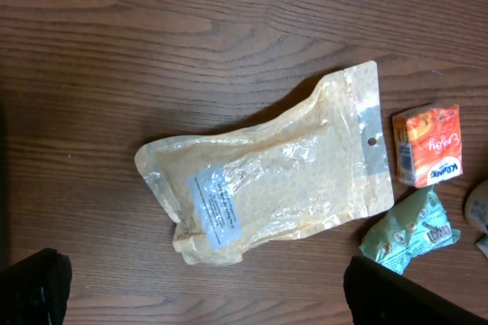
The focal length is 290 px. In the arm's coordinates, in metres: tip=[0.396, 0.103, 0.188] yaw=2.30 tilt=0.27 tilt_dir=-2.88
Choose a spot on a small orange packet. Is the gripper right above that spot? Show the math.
Small orange packet: pixel (427, 125)
Going straight down, the gripper lands at: (179, 162)
Gap right in the picture ≈ 0.236 m
Gap up in the picture ≈ 0.031 m
Picture right, in the arm's axes = (cos(yaw), sin(yaw)) = (cos(2.30), sin(2.30)) = (-0.666, 0.746)
Picture up, in the arm's axes = (-sin(yaw), cos(yaw)) = (-0.746, -0.666)
Move = gap right × picture right + gap up × picture up = 0.236 × (-0.666, 0.746) + 0.031 × (-0.746, -0.666) = (-0.180, 0.155) m
Target = tip + move = (0.396, 0.103) + (-0.180, 0.155) = (0.216, 0.258) m
Distance to move = √((-0.180)² + 0.155²) = 0.238 m
Lined up (within 0.02 m)? 0.238 ≥ 0.02, so no
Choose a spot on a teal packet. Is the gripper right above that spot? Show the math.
Teal packet: pixel (413, 230)
Going straight down, the gripper lands at: (179, 162)
Gap right in the picture ≈ 0.235 m
Gap up in the picture ≈ -0.075 m
Picture right, in the arm's axes = (cos(yaw), sin(yaw)) = (cos(2.30), sin(2.30)) = (-0.666, 0.746)
Picture up, in the arm's axes = (-sin(yaw), cos(yaw)) = (-0.746, -0.666)
Move = gap right × picture right + gap up × picture up = 0.235 × (-0.666, 0.746) + (-0.075) × (-0.746, -0.666) = (-0.101, 0.225) m
Target = tip + move = (0.396, 0.103) + (-0.101, 0.225) = (0.295, 0.328) m
Distance to move = √((-0.101)² + 0.225²) = 0.247 m
Lined up (within 0.02 m)? 0.247 ≥ 0.02, so no
